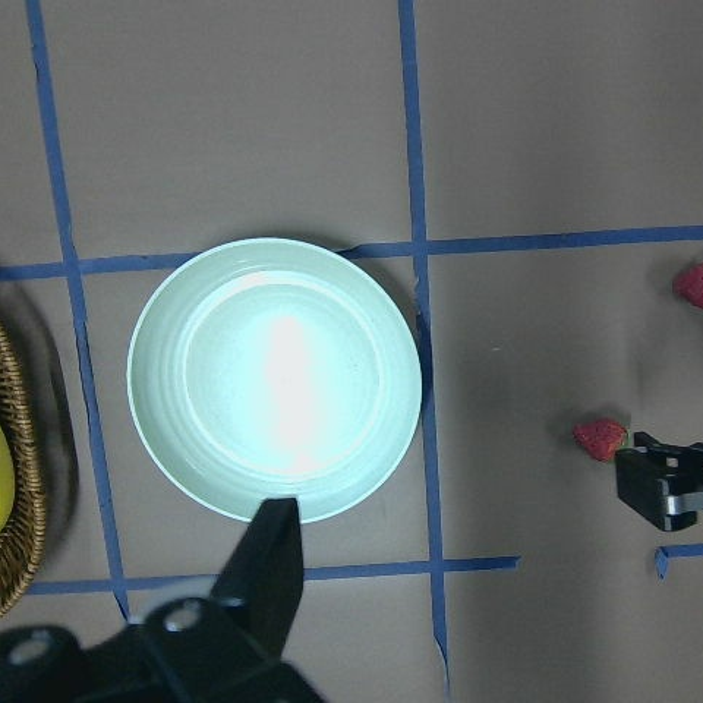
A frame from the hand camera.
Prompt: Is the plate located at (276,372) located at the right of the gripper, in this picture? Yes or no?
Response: no

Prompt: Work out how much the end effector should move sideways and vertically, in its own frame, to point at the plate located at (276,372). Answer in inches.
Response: left by 5.7, then down by 1.7

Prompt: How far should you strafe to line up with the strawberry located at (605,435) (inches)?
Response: right by 3.4

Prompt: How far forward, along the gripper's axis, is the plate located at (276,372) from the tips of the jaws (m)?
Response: 0.313

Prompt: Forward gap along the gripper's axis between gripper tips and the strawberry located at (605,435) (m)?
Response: 0.307

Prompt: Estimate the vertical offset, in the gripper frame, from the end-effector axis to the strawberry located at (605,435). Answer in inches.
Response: down by 3.4

